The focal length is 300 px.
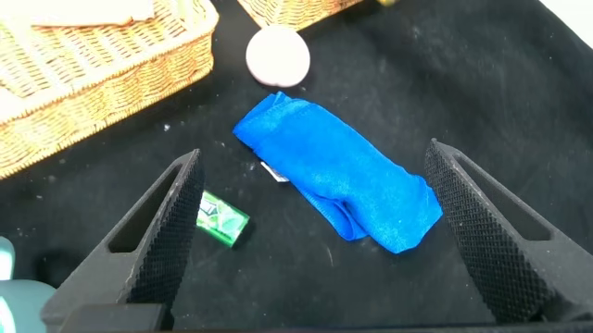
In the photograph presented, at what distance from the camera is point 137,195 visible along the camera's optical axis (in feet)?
0.865

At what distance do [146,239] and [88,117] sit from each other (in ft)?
0.770

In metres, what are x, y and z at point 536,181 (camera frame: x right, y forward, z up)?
(0.323, 0.389, -0.022)

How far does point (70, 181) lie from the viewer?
10.01 inches

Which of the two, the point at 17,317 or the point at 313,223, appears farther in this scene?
the point at 313,223

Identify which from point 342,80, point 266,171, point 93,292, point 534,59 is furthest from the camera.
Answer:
point 534,59

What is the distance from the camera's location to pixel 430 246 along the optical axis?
315 millimetres

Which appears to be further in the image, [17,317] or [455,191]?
[17,317]

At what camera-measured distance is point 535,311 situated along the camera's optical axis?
67 mm

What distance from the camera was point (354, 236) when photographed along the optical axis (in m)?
0.288

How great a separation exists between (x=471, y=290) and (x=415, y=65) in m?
0.292

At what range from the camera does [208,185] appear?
0.284 m

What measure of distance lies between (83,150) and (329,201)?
0.230 metres

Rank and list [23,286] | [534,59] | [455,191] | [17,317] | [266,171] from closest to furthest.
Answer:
1. [455,191]
2. [17,317]
3. [23,286]
4. [266,171]
5. [534,59]

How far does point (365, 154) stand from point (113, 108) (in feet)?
0.763

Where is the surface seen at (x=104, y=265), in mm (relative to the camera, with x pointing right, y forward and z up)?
(-43, 69, -23)

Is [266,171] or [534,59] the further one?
[534,59]

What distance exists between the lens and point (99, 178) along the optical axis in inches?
10.28

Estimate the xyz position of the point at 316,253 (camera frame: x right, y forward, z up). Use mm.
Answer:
(24, 284, -84)

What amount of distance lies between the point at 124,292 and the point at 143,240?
0.015m

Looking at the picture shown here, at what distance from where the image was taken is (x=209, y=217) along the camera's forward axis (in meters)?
0.254

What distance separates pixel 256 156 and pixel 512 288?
25.2cm

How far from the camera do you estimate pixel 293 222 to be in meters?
0.290
